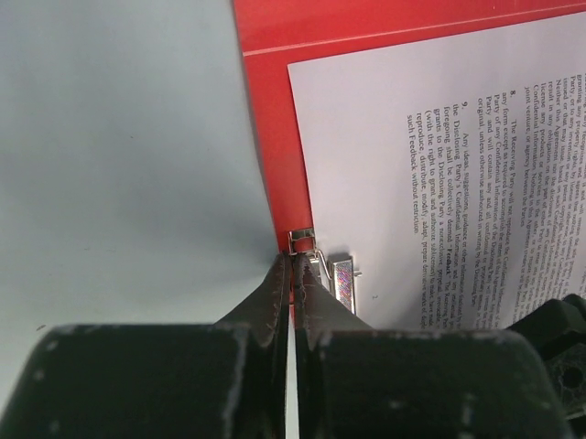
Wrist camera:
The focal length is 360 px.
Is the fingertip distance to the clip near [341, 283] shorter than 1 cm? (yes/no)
No.
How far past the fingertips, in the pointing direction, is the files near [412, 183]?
About 3.0 cm along the axis.
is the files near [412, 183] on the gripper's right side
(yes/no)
Yes.
